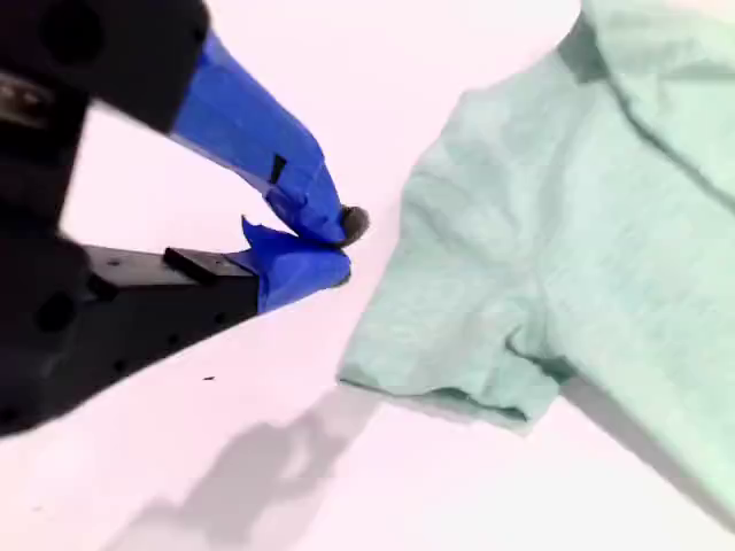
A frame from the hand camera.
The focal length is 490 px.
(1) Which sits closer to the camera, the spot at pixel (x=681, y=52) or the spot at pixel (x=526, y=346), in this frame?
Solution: spot at pixel (x=526, y=346)
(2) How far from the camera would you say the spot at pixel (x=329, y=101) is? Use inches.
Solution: 11.1
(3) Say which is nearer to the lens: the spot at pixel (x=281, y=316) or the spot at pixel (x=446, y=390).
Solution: spot at pixel (x=446, y=390)
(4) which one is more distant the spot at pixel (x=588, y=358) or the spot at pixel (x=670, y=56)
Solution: spot at pixel (x=670, y=56)
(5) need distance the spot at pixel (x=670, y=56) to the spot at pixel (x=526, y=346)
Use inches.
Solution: 5.2
